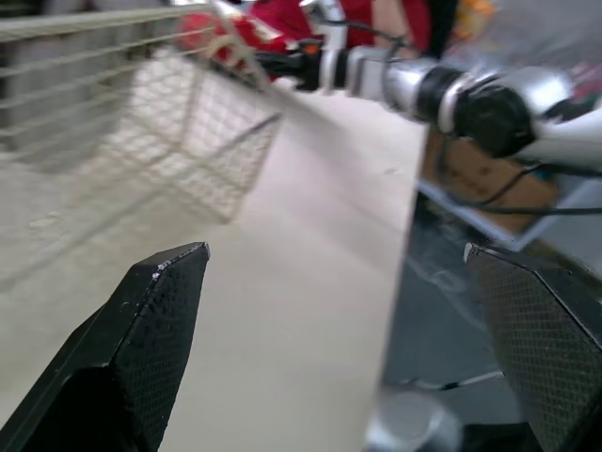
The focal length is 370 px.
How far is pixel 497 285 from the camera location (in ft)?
0.28

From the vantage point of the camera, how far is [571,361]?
64 mm

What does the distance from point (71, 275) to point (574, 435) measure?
0.814ft

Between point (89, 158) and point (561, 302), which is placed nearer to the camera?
point (561, 302)

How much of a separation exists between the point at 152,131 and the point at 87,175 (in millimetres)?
67

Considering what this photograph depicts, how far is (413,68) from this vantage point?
40.4 cm

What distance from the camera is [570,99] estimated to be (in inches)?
12.43

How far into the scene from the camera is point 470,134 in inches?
13.78

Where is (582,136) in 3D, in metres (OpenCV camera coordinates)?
(0.236, -0.077, 0.305)

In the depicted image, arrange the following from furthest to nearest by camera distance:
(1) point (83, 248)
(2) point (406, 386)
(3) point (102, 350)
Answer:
(2) point (406, 386)
(1) point (83, 248)
(3) point (102, 350)

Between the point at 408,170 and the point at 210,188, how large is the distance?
0.30 m

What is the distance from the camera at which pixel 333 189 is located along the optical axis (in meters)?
0.40

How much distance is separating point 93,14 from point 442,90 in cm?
32.3

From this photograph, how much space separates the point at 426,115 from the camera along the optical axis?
0.40 meters

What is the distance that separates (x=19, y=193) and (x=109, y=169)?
6.4cm

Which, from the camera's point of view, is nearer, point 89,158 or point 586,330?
point 586,330

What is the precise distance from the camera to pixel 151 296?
0.07 meters

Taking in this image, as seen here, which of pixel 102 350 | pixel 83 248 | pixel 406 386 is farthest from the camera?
pixel 406 386

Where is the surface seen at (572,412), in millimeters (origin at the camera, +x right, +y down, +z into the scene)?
(48, 32, 64)

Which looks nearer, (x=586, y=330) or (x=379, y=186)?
(x=586, y=330)

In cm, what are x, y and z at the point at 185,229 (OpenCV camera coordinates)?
(-8.9, 0.1, 28.6)

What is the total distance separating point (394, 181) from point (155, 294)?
43.6 cm

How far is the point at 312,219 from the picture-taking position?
354 millimetres
